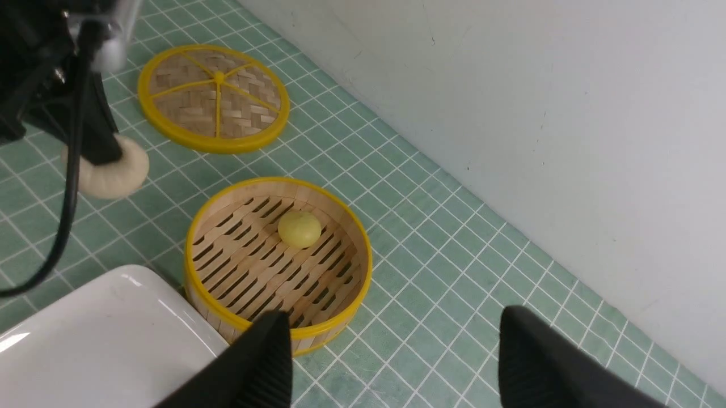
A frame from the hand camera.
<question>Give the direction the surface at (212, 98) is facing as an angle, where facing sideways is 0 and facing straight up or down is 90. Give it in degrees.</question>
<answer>77</answer>
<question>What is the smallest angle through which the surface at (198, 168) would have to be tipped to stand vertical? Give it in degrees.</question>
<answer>90</answer>
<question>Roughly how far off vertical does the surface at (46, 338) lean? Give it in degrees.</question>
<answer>65</answer>
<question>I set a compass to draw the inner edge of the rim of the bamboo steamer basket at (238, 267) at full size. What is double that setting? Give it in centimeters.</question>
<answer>21.6</answer>
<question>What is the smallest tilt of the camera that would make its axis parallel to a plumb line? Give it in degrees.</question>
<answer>43</answer>
